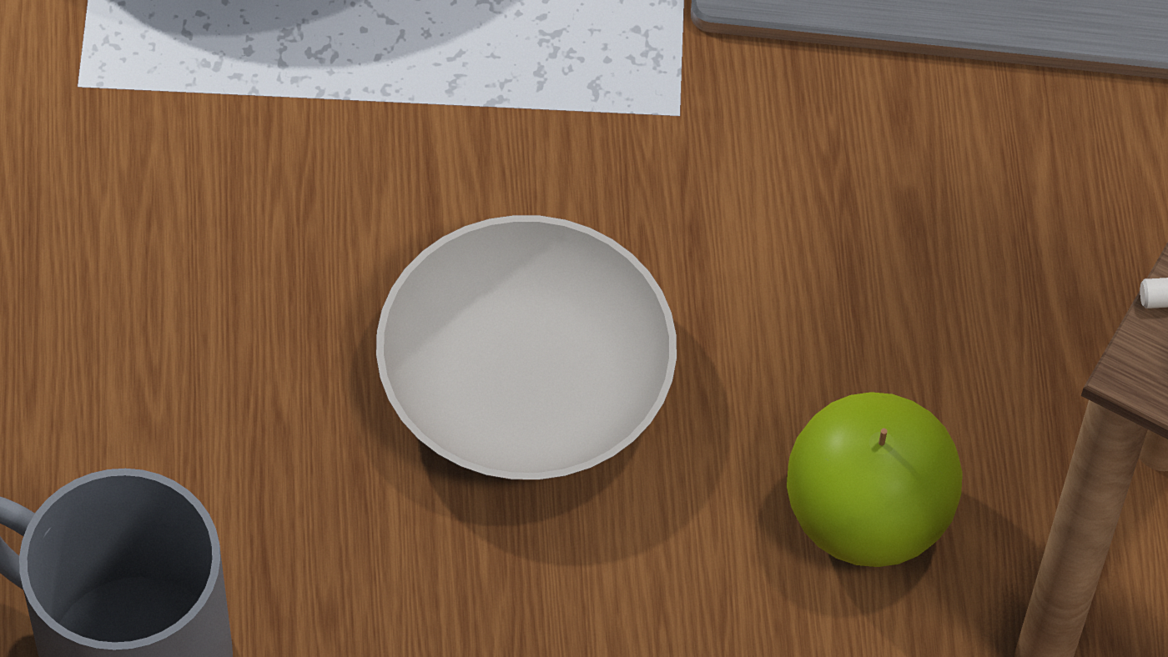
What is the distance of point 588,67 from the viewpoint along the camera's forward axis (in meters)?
1.74

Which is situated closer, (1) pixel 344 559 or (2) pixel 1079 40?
(1) pixel 344 559

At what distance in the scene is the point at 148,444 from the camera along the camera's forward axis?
5.398 feet

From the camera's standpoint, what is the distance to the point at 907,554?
5.236 feet

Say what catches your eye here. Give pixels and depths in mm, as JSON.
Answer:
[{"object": "bowl", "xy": [526, 347], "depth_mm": 1667}]

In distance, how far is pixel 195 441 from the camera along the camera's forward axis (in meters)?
1.65

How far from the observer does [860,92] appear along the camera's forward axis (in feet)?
5.69

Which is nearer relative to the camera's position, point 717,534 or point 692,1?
point 717,534

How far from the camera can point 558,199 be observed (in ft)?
5.60

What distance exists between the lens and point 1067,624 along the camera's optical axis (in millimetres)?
1553

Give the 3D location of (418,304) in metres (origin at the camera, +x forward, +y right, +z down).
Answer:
(1.661, -0.068, -0.010)

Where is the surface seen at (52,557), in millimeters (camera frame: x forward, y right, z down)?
(1557, -205, 89)

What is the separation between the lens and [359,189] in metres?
1.71

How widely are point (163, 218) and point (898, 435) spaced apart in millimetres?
333

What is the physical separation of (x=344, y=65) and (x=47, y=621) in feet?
1.10

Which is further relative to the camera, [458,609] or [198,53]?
[198,53]

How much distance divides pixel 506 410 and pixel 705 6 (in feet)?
0.69

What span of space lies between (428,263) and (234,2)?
169 mm
